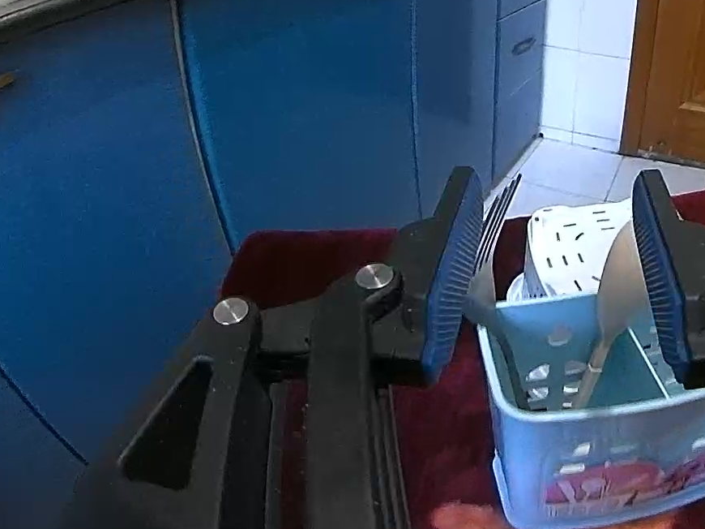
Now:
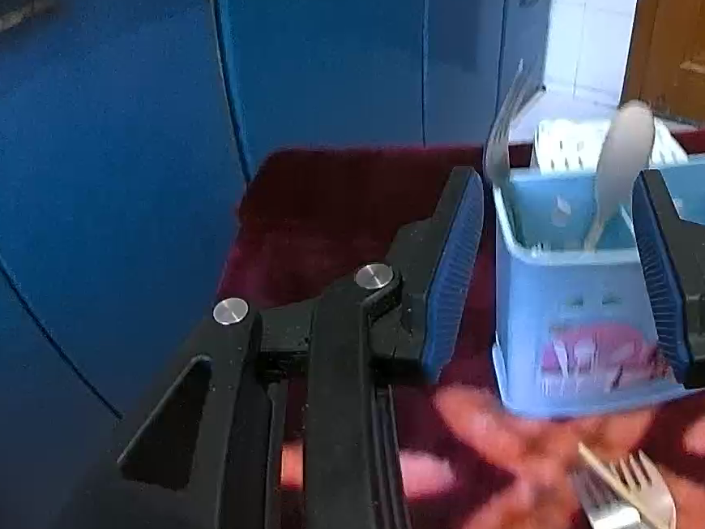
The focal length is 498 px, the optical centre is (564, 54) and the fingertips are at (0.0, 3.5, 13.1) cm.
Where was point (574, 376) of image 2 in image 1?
[583, 503]
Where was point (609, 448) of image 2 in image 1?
out of view
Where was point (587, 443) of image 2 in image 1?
out of view
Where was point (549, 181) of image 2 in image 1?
[543, 306]
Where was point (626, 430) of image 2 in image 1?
out of view
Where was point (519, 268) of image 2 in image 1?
[513, 424]
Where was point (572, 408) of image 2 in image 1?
[583, 524]
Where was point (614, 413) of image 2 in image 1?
[629, 523]
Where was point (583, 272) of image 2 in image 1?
[589, 423]
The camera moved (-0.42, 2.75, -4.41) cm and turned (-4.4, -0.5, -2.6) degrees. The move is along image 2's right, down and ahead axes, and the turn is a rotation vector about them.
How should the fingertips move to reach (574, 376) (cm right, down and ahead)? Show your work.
Same point in image 1: (583, 503)
Lens distortion: too large to triangulate
Depth by eye ≈ 21.9 cm
Right of the camera ≈ 0.6 cm
Down from the camera ≈ 16.7 cm
Offset = (right, down, depth) − fingertips = (0.6, 16.7, 21.9) − (0.0, 3.5, 13.1) = (0.6, 13.2, 8.8) cm
Is that point where the fingertips would close? no
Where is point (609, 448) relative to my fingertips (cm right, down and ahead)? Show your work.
Same point in image 1: out of view, so can't triangulate
Depth by eye ≈ 21.4 cm
Right of the camera ≈ 2.6 cm
Down from the camera ≈ 22.1 cm
Offset = (right, down, depth) − fingertips = (2.6, 22.1, 21.4) − (0.0, 3.5, 13.1) = (2.6, 18.6, 8.3) cm
Is that point where the fingertips would close? no
